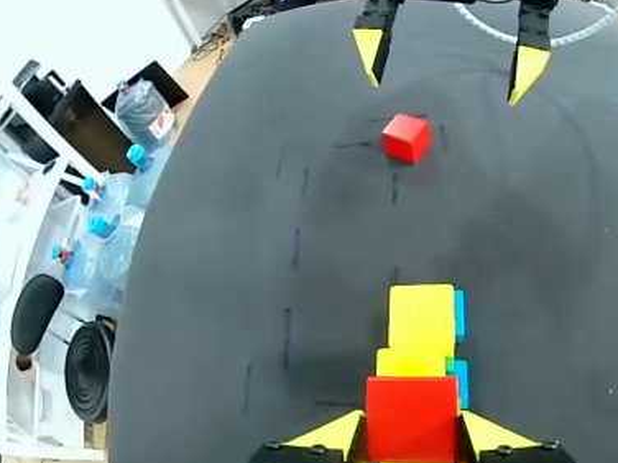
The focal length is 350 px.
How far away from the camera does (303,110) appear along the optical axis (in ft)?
1.277

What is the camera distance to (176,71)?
8.106 feet

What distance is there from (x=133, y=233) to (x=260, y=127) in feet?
2.755

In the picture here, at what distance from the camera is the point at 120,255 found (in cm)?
102.2

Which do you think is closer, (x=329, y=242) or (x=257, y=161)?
(x=329, y=242)

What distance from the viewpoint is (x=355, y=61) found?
41.2 cm

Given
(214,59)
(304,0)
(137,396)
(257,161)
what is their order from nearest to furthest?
(137,396)
(257,161)
(304,0)
(214,59)

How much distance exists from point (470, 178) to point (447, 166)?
2.4cm

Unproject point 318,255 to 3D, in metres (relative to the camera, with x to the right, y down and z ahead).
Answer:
(0.007, 0.020, 0.286)

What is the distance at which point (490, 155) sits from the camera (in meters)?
0.278

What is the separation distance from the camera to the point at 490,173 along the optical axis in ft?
0.881

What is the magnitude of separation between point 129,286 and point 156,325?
76 millimetres

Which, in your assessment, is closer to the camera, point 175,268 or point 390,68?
point 175,268

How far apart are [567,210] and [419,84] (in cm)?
21.5

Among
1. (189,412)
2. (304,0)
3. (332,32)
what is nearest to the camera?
(189,412)

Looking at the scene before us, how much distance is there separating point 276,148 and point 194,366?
23.1cm

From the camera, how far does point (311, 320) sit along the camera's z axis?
0.260 meters

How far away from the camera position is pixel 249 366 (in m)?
0.260

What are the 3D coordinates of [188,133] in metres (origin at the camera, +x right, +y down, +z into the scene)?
(-0.176, -0.138, 0.455)

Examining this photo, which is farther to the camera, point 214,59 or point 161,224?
point 214,59

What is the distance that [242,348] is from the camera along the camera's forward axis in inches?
10.62

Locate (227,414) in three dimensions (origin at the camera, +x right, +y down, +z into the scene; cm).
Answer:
(-7.4, 14.1, 24.8)

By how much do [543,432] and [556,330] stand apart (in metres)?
0.075
